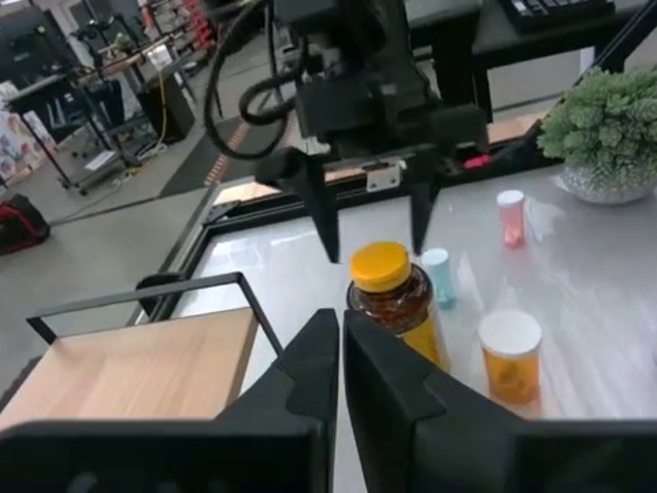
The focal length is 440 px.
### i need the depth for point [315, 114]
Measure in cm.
30.7 cm

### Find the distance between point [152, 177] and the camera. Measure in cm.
366.1 cm

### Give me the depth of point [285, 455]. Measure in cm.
3.5 cm

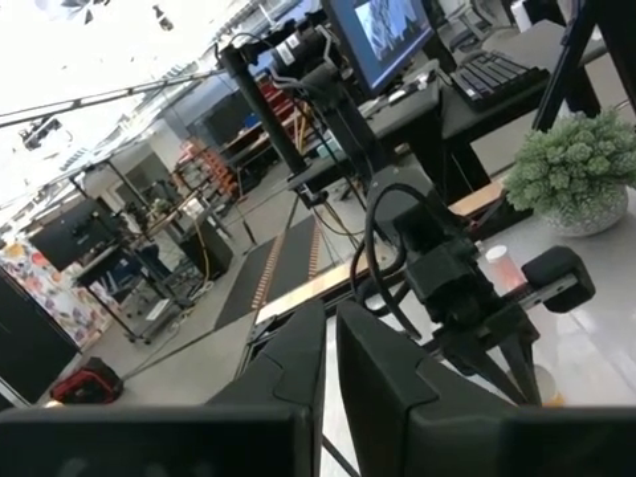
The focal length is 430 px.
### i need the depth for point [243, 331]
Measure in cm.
304.3 cm

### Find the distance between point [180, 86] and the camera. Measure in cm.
510.6 cm

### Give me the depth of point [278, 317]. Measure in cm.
86.5 cm

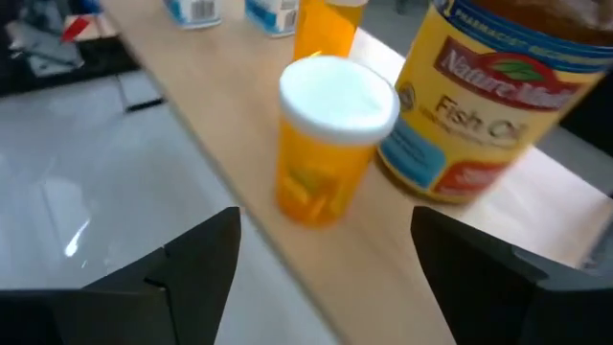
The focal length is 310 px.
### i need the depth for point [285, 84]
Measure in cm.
11.3 cm

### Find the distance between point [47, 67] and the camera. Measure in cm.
39.0 cm

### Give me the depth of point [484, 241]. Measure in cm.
7.8 cm

